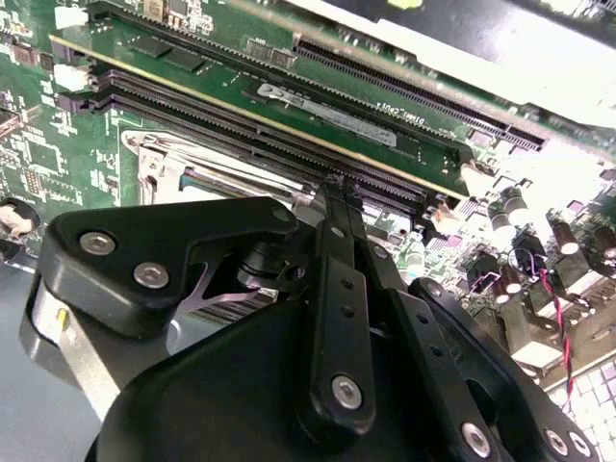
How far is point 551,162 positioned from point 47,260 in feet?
0.511

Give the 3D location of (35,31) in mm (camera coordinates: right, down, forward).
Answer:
(-102, -75, 143)

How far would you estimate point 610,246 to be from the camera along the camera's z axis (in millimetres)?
145

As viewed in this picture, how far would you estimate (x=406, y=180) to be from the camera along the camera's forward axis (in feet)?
0.488

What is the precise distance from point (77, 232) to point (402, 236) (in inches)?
5.26

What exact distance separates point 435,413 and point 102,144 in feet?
0.561

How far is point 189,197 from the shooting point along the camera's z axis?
6.82 inches

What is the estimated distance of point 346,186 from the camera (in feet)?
0.513

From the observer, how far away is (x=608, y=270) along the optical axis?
0.149m

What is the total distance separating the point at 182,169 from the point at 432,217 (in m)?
0.106

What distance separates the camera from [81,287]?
67 mm

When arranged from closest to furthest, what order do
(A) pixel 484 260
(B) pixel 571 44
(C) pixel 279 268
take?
(B) pixel 571 44 → (C) pixel 279 268 → (A) pixel 484 260

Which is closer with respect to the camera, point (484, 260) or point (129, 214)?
point (129, 214)

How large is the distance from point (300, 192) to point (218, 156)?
0.124ft

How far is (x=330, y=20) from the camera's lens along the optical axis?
0.198 feet

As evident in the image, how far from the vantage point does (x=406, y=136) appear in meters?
0.134

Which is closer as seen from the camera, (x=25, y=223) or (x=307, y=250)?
(x=307, y=250)

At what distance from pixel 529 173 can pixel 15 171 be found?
0.783 ft

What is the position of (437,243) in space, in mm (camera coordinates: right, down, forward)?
(56, 6, 165)

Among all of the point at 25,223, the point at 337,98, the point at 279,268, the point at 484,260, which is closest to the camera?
the point at 279,268

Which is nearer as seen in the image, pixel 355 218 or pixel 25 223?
pixel 355 218

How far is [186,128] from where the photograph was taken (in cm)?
15.5

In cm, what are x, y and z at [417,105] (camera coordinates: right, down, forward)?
(3.9, -4.4, 13.4)
